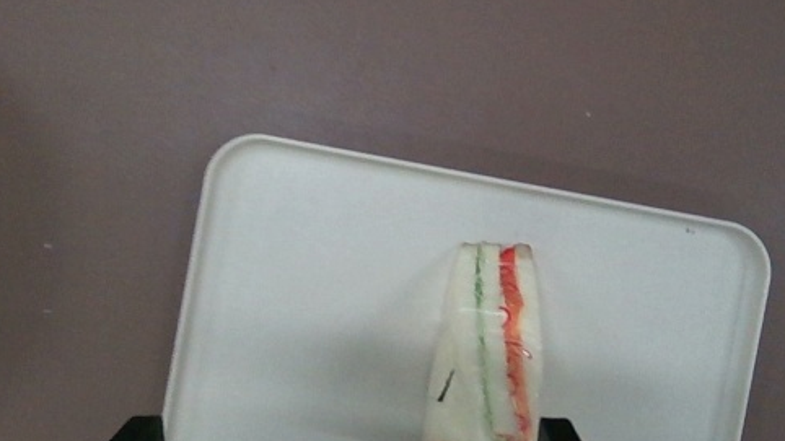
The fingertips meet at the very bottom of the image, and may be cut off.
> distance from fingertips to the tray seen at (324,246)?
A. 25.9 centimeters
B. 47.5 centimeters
A. 25.9 centimeters
